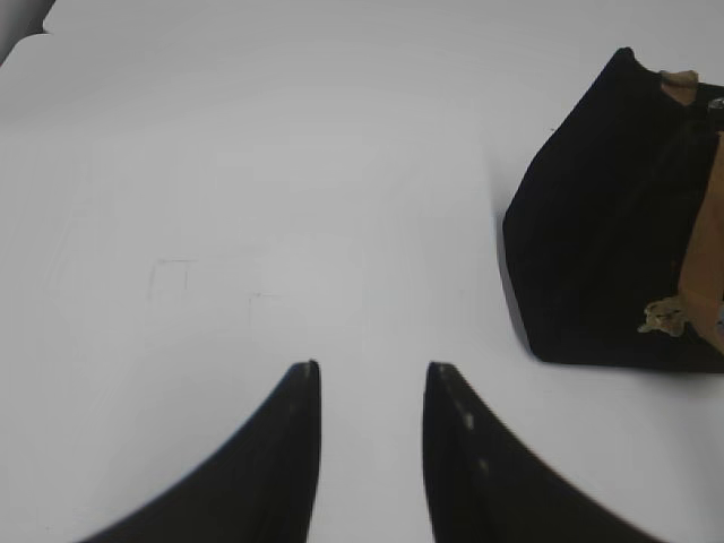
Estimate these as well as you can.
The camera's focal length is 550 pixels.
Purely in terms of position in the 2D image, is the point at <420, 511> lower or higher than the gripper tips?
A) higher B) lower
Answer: B
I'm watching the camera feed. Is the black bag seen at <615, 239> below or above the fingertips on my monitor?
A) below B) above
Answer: B
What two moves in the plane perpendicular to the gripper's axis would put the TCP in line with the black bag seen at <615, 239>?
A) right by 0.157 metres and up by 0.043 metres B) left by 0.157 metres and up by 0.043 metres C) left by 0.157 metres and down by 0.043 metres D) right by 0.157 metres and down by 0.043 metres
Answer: D
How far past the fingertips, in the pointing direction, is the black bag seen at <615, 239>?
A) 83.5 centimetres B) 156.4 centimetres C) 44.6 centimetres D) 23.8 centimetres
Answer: D
